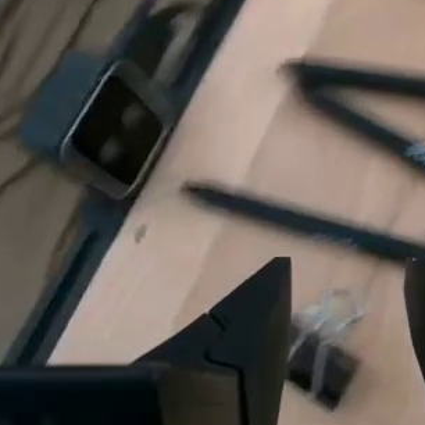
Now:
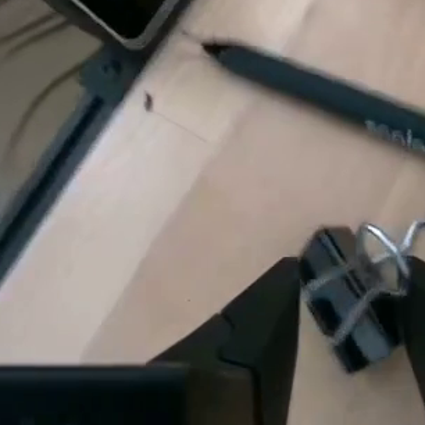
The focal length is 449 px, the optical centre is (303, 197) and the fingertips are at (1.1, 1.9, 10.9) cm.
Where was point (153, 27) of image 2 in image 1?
[139, 178]
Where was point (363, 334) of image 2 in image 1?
[331, 376]
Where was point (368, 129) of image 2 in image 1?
[314, 236]
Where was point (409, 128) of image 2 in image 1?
[343, 234]
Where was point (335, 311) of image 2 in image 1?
[307, 372]
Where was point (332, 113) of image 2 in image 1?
[286, 227]
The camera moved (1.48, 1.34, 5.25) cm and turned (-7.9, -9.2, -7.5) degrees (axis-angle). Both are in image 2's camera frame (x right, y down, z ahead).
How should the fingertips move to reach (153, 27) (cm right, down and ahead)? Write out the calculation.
Same point in image 1: (139, 178)
Lens distortion: small
With the camera's turn undone = (139, 178) rotated by (7.9, 9.2, 7.5) degrees = (222, 101)
Parallax in y = 101 - 27 = 74 px
Pixels from centre = 101 - 197 = -96 px
Depth = (focal length * move down - pixels from centre * move ahead) / parallax = (449 * 1.34 - (-96) * 5.25) / 74 = (601.66 - (-504)) / 74 = 1105.66 / 74 = 14.9 cm
Right of the camera = (x - centre x) * depth / focal length = (153 - 303) * 14.9 / 449 = -5.0 cm
Down from the camera = (y - centre y) * depth / focal length = (27 - 197) * 14.9 / 449 = -5.6 cm
Offset = (right, down, depth) - fingertips = (-5.0, -5.6, 14.9) - (1.1, 1.9, 10.9) = (-6.1, -7.5, 4.0) cm
Is that point where the fingertips would close? no
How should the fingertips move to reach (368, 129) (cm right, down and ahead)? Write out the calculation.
Same point in image 1: (314, 236)
Lens distortion: small
With the camera's turn undone = (314, 236) rotated by (7.9, 9.2, 7.5) degrees = (386, 180)
Parallax in y = 180 - 129 = 51 px
Pixels from centre = 180 - 197 = -17 px
Depth = (focal length * move down - pixels from centre * move ahead) / parallax = (449 * 1.34 - (-17) * 5.25) / 51 = (601.66 - (-89.25)) / 51 = 690.91 / 51 = 13.5 cm
Right of the camera = (x - centre x) * depth / focal length = (368 - 303) * 13.5 / 449 = 2.0 cm
Down from the camera = (y - centre y) * depth / focal length = (129 - 197) * 13.5 / 449 = -2.0 cm
Offset = (right, down, depth) - fingertips = (2.0, -2.0, 13.5) - (1.1, 1.9, 10.9) = (0.9, -3.9, 2.6) cm
Is that point where the fingertips would close? no
